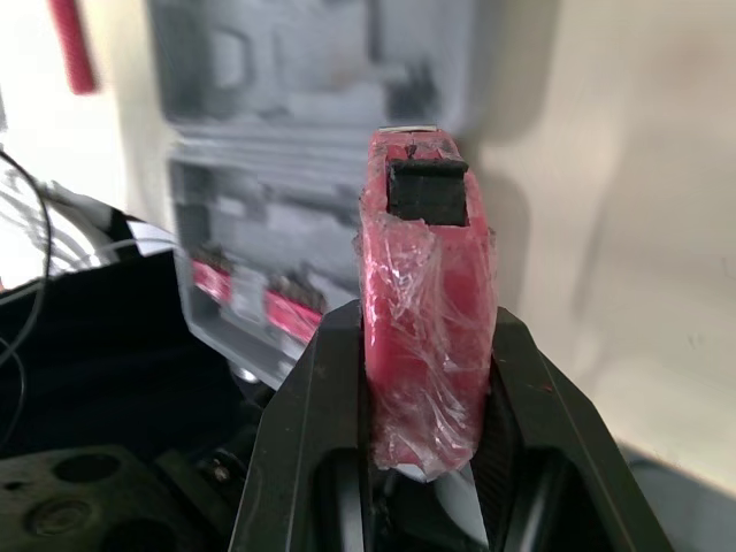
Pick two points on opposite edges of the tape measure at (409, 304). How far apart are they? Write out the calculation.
Real size ~ 1.9 cm
Endpoints: (362, 307), (495, 300)
Size in the image = sqrt((495 - 362)**2 + (307 - 300)**2) = 133 px
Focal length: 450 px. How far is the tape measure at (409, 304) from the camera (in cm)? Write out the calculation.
Distance = focal length * real size / size in the image = 450 * 1.9 / 133 = 6.4 cm
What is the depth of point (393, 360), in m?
0.063
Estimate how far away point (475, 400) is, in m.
0.065
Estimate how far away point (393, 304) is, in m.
0.062
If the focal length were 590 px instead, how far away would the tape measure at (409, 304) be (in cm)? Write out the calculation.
Distance = focal length * real size / size in the image = 590 * 1.9 / 133 = 8.4 cm
